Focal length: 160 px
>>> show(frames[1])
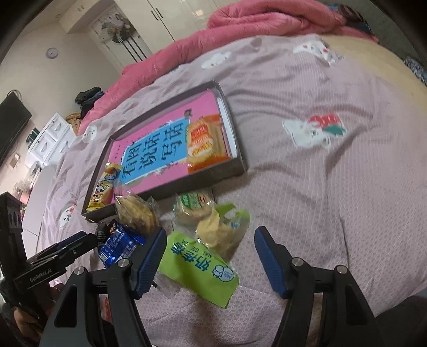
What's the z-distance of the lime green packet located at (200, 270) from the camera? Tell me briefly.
Looks like 4.9 inches.
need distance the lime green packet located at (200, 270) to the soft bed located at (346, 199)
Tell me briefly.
I'd say 6.0 inches.
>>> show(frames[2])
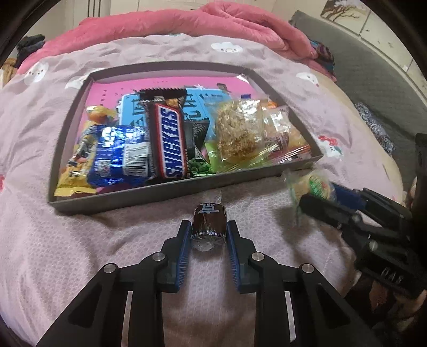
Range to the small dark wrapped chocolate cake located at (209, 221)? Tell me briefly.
The small dark wrapped chocolate cake located at (209, 221) sits about 4.5 inches away.
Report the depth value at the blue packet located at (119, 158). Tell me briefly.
Roughly 4.6 inches from the viewpoint.
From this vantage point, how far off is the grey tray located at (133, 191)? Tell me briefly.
Around 4.2 inches.
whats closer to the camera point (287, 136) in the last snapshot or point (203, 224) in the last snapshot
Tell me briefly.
The nearer one is point (203, 224) in the last snapshot.
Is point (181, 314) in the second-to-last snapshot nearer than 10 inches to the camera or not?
yes
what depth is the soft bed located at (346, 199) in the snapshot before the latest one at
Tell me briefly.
4.7 inches from the camera.
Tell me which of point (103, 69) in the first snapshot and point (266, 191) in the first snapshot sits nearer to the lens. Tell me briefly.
The closer one is point (266, 191) in the first snapshot.
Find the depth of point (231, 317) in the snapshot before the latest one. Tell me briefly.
I'd say 4.3 inches.
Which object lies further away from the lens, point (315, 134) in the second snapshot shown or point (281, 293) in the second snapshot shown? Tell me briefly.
That would be point (315, 134) in the second snapshot shown.
